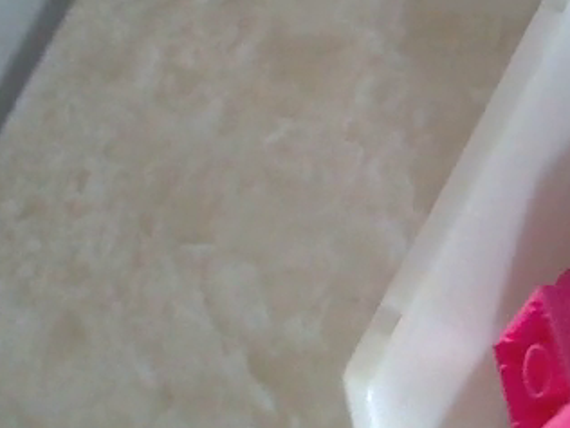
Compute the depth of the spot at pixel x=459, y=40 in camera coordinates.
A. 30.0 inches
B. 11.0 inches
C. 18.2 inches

B

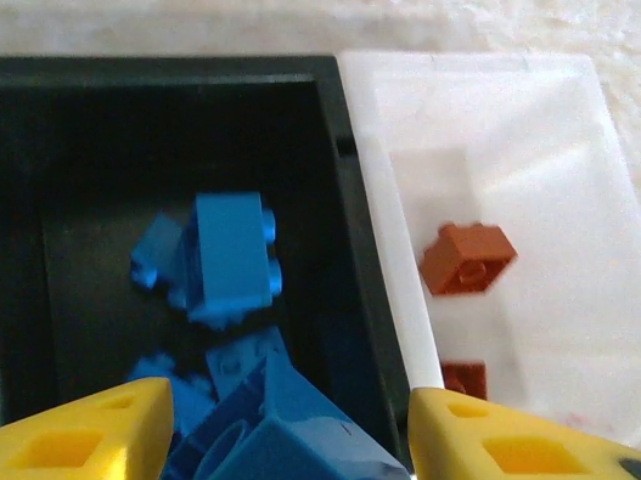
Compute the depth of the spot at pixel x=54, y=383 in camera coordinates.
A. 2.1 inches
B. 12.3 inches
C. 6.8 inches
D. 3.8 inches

C

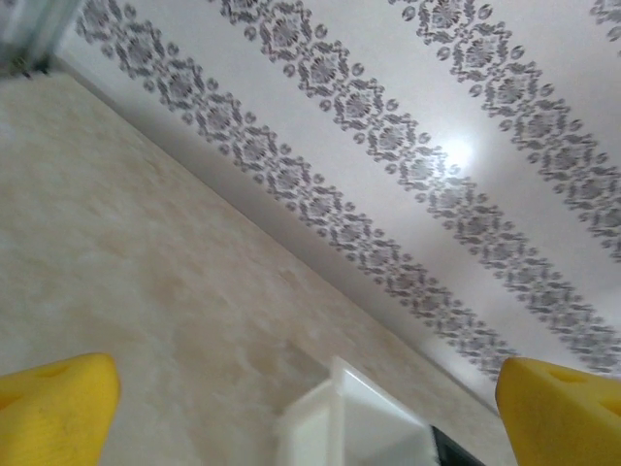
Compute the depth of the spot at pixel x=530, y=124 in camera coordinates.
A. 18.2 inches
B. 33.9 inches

A

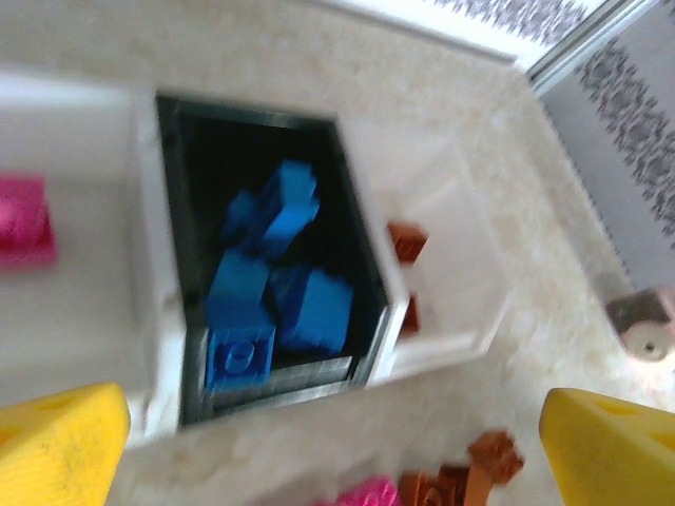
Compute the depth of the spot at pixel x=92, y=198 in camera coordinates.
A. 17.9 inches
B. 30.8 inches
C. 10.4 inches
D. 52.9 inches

C

